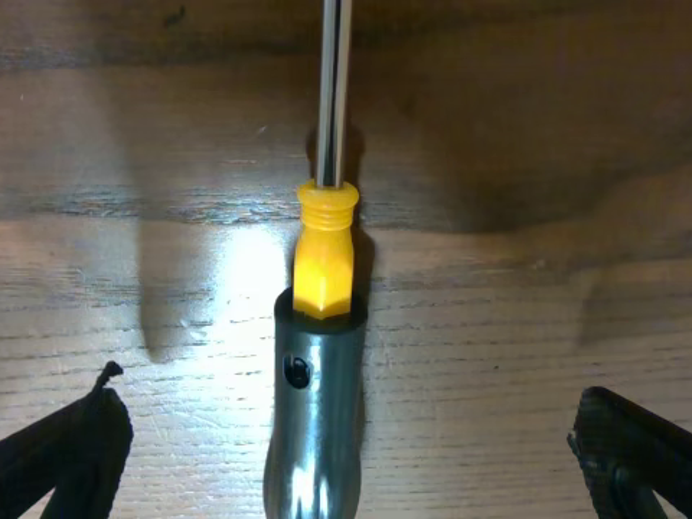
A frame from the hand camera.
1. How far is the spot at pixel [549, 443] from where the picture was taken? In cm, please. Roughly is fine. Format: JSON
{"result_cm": 12}
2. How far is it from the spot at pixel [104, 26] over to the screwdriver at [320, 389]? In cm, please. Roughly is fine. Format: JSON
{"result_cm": 7}
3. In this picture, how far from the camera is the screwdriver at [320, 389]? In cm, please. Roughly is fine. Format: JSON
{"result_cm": 9}
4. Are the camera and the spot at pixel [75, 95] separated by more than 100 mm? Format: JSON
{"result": false}
